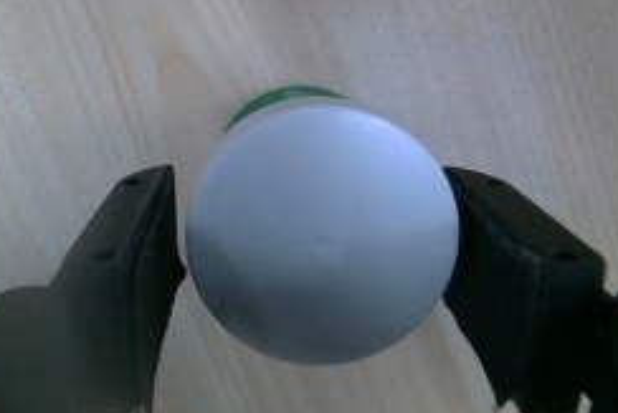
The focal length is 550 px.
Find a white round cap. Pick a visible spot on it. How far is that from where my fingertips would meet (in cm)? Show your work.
Where the fingertips would meet: pixel (301, 206), depth ~ 11.2 cm
White round cap: pixel (322, 219), depth ~ 7.5 cm
Ahead = object depth - fingertip depth = 7.5 - 11.2 = -3.7 cm
Right of the fingertips ~ 0.0 cm
Down from the fingertips ~ 0.0 cm
Straight-line distance = sqrt(ahead**2 + right**2 + down**2) = sqrt((-3.7)**2 + 0.0**2 + 0.0**2) = 3.7 cm
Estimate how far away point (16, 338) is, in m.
0.063
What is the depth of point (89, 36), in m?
0.129
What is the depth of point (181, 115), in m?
0.133
